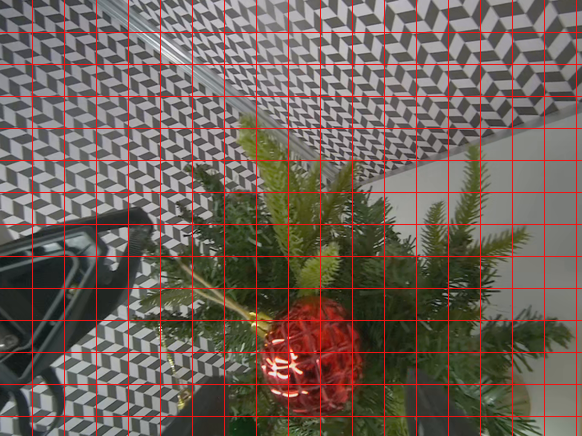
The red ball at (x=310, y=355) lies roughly 4 cm from the fingertips.
